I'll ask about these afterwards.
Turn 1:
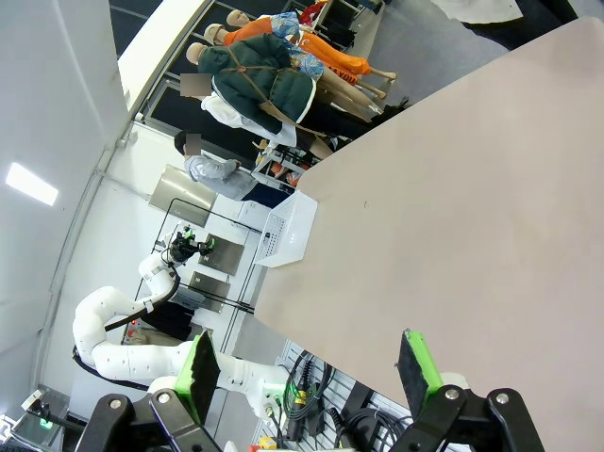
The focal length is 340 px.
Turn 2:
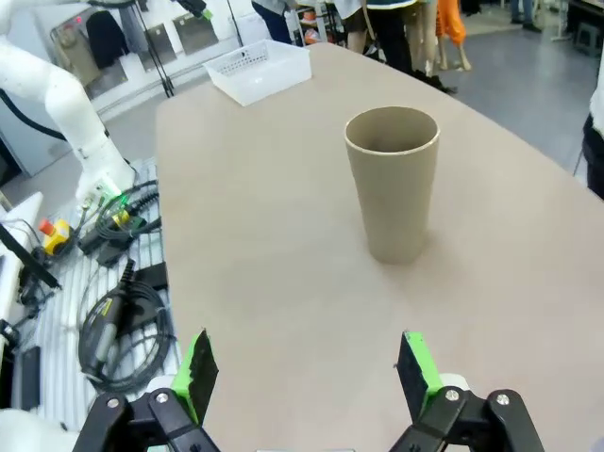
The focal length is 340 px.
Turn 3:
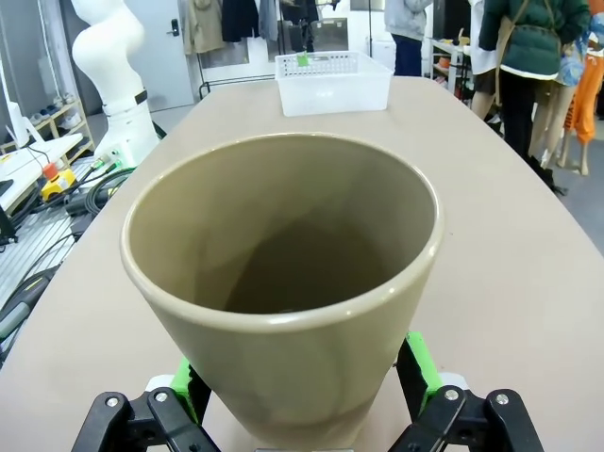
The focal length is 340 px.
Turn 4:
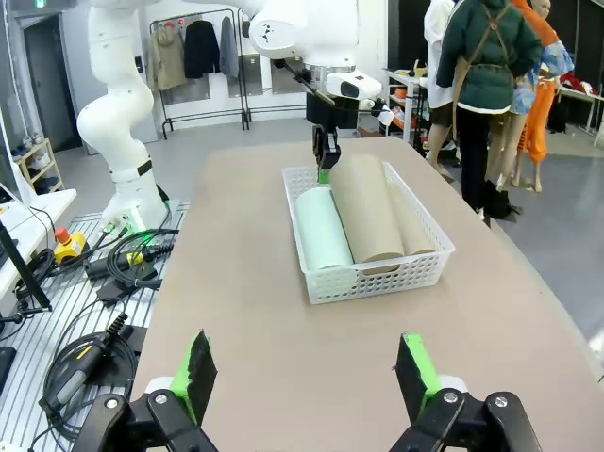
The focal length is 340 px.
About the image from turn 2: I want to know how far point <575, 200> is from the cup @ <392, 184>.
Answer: Somewhere around 0.3 m.
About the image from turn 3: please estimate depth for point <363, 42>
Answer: That's 3.4 m.
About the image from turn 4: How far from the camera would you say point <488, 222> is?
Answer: Somewhere near 2.1 m.
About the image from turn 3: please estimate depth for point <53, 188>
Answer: 0.7 m or so.
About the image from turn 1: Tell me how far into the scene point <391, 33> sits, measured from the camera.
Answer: Point <391, 33> sits about 3.5 m away.
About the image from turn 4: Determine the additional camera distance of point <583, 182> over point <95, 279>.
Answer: Roughly 1.9 m.
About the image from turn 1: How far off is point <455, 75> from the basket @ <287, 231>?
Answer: ~1.9 m
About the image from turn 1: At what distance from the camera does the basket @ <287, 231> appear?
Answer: The depth is 1.0 m.
